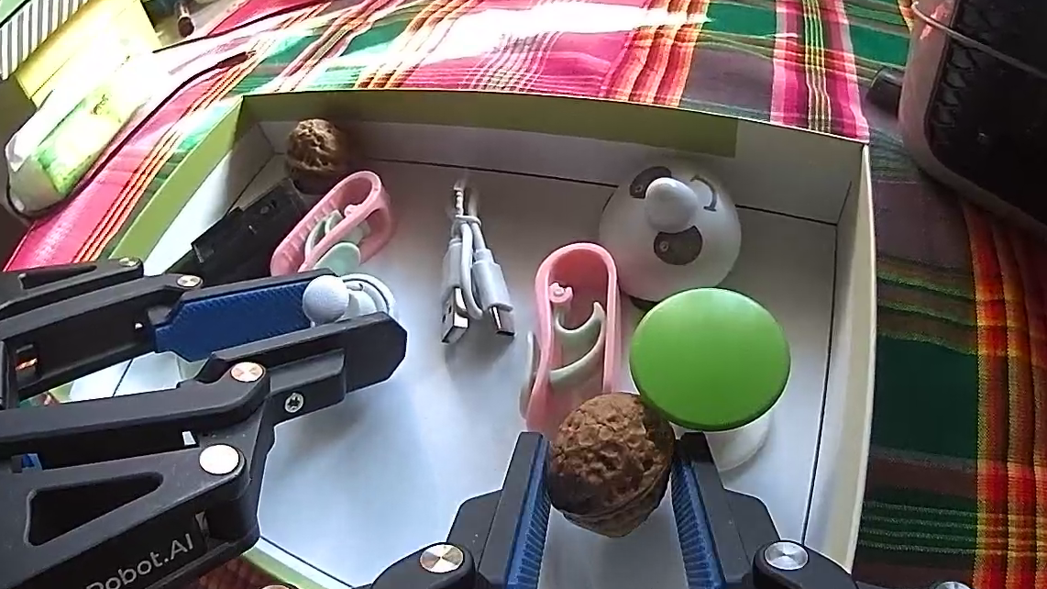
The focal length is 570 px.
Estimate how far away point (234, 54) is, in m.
0.297
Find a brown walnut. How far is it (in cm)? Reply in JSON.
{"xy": [608, 472], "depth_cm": 10.3}
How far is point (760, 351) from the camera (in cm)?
11.2
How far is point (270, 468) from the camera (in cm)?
13.8
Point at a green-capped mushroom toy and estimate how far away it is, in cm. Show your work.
Location: (708, 357)
Endpoints: (653, 307), (773, 415)
Apparent span = √((773 − 653)² + (415 − 307)²) = 161 px
Actual span ≈ 3.4 cm
Depth = focal length × actual span / apparent span = 570 × 3.4 / 161 = 12.0 cm
